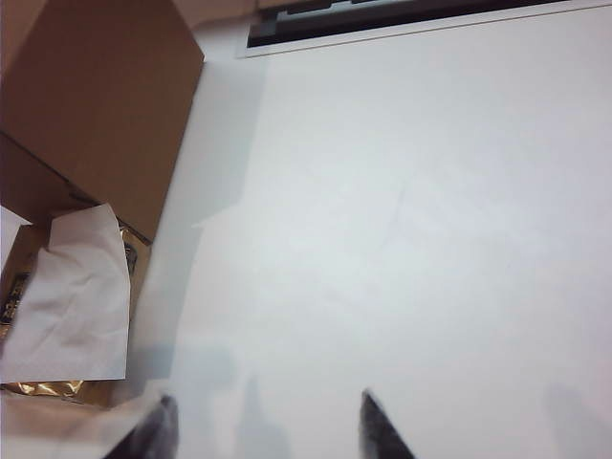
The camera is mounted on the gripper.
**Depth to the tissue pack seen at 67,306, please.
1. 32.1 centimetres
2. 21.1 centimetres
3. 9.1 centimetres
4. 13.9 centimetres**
1. 32.1 centimetres

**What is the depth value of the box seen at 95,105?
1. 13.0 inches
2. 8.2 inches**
1. 13.0 inches

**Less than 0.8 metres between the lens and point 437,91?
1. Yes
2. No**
1. Yes

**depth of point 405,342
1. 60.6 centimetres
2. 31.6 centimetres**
2. 31.6 centimetres

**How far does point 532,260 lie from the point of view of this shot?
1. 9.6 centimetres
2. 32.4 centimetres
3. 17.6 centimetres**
2. 32.4 centimetres

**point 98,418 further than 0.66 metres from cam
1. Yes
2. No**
2. No

